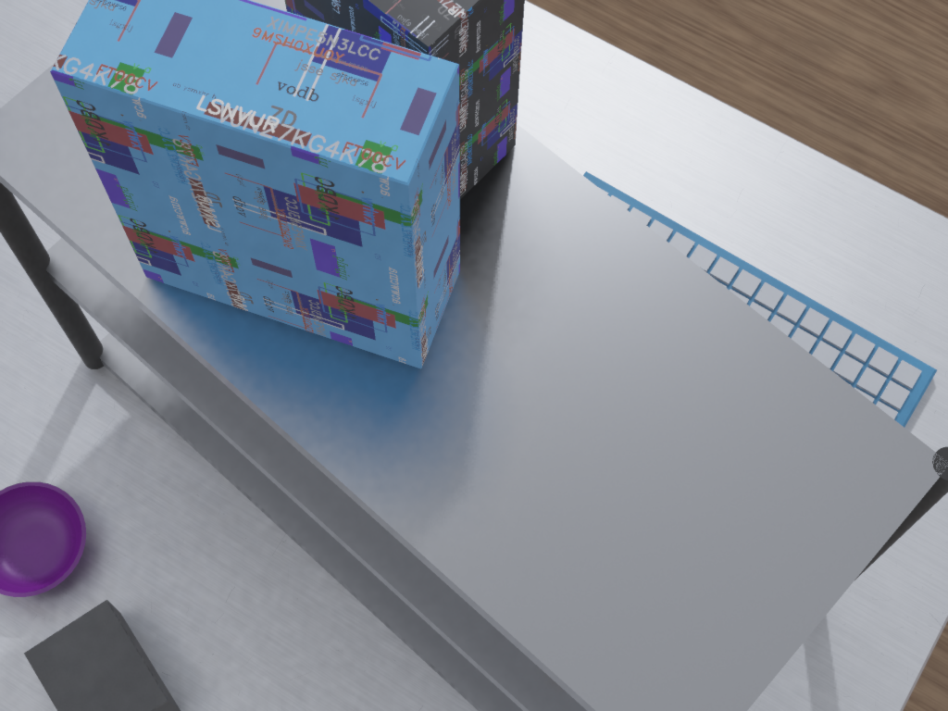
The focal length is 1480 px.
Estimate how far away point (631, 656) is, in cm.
70.0
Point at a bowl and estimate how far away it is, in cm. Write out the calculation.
Location: (38, 538)
Edges: (43, 482), (43, 592)
Span in pixels = 592 − 482 = 110 px
Real span ≈ 7.6 cm
Distance from the camera = focal length × real span ÷ span in pixels = 1480 × 7.6 ÷ 110 = 102.3 cm
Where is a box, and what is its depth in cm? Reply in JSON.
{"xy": [275, 163], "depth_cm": 59.6}
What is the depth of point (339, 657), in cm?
101.4
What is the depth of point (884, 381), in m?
1.077
